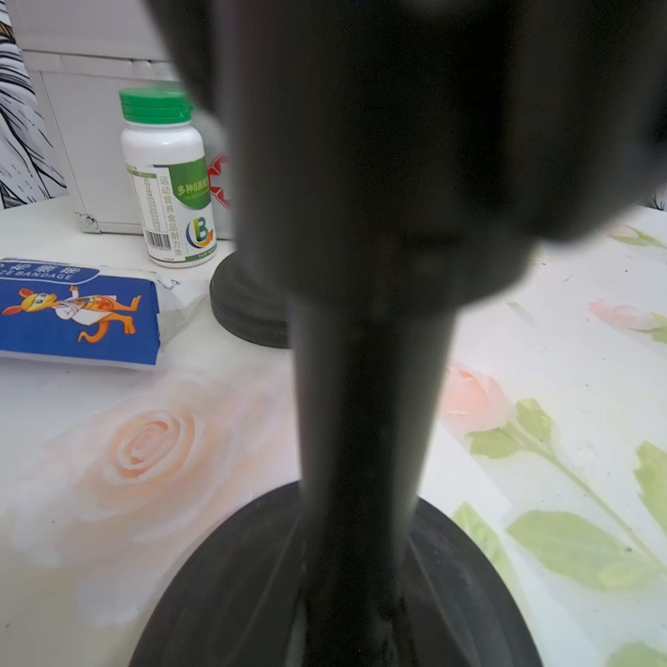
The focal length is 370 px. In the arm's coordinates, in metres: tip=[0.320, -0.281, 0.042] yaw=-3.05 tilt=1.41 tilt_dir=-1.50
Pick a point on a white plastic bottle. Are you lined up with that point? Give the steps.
White plastic bottle: pixel (168, 179)
Where the gripper would land if lowered vertically: (341, 609)
Offset right in the picture ~ -0.123 m
Offset up in the picture ~ 0.208 m
Picture right, in the arm's axes = (cos(yaw), sin(yaw)) = (cos(-3.05), sin(-3.05)) = (-0.996, -0.091)
Picture up, in the arm's axes = (-sin(yaw), cos(yaw)) = (0.091, -0.996)
Move = offset right * picture right + offset up * picture up = -0.123 * (-0.996, -0.091) + 0.208 * (0.091, -0.996) = (0.141, -0.196) m
Goal = tip + move = (0.320, -0.281) + (0.141, -0.196) = (0.461, -0.477) m
Length of the move = sqrt(0.141**2 + (-0.196)**2) = 0.241 m
Lined up (within 0.02 m)? 0.241 >= 0.02, so no
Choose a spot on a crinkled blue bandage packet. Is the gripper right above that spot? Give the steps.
Crinkled blue bandage packet: pixel (3, 312)
Where the gripper would land if lowered vertically: (341, 609)
Offset right in the picture ~ -0.165 m
Offset up in the picture ~ 0.099 m
Picture right, in the arm's axes = (cos(yaw), sin(yaw)) = (cos(-3.05), sin(-3.05)) = (-0.996, -0.091)
Picture up, in the arm's axes = (-sin(yaw), cos(yaw)) = (0.091, -0.996)
Move = offset right * picture right + offset up * picture up = -0.165 * (-0.996, -0.091) + 0.099 * (0.091, -0.996) = (0.173, -0.084) m
Goal = tip + move = (0.320, -0.281) + (0.173, -0.084) = (0.493, -0.365) m
Length of the move = sqrt(0.173**2 + (-0.084)**2) = 0.192 m
Lined up (within 0.02 m)? 0.192 >= 0.02, so no
